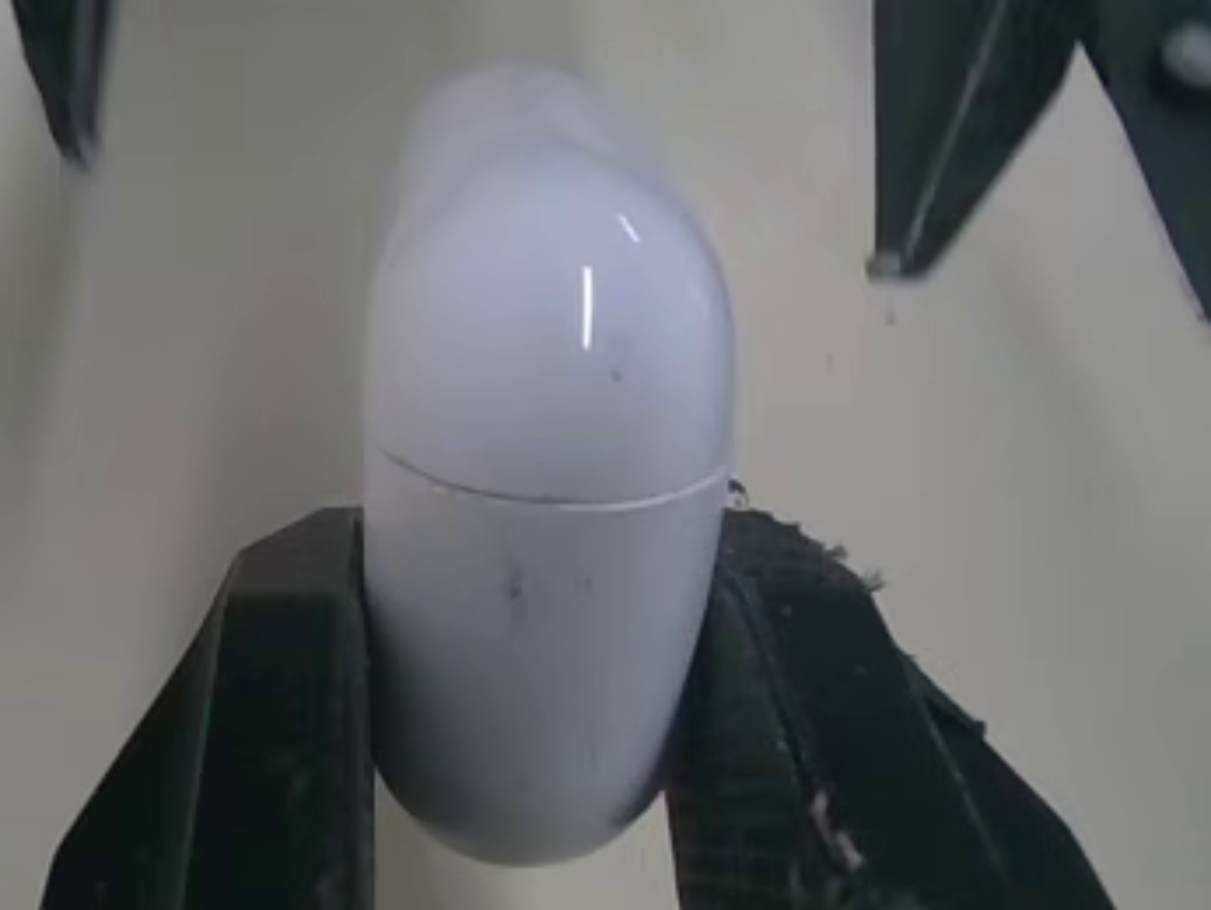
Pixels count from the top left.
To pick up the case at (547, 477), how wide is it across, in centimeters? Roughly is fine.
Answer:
2 cm
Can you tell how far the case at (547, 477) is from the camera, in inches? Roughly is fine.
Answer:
3 in
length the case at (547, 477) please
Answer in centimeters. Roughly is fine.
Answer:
5 cm
